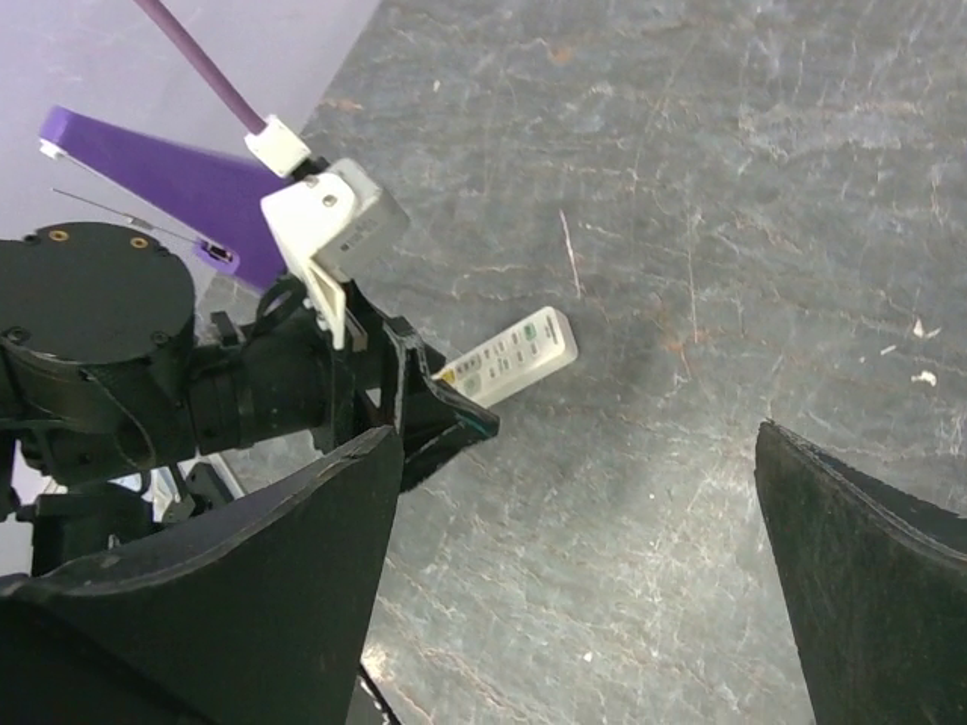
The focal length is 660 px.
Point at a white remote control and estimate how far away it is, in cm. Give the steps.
Location: (529, 351)
Edges: (495, 337), (524, 389)
Apparent size = sqrt((524 - 495)**2 + (389 - 337)**2) = 60 px
Physical size ~ 3.9 cm
Depth = focal length * physical size / apparent size = 660 * 3.9 / 60 = 42.9 cm
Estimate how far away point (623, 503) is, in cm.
37.9
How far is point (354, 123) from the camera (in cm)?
60.5
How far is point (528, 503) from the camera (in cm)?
41.1
